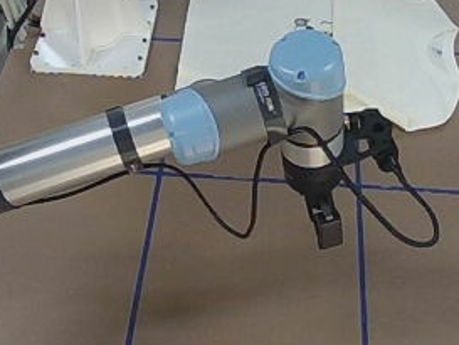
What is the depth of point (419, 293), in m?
1.099
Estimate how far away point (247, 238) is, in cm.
116.1
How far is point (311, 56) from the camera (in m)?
0.607
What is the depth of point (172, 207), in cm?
120.5
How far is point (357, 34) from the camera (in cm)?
148.9
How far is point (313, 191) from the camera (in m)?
0.755
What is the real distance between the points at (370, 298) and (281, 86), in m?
0.588
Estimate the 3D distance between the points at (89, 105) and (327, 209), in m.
0.769
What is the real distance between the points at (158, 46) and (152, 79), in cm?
11.1
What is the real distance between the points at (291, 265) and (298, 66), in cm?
58.9
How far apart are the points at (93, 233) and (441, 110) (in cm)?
77.5
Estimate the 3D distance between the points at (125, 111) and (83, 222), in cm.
49.0
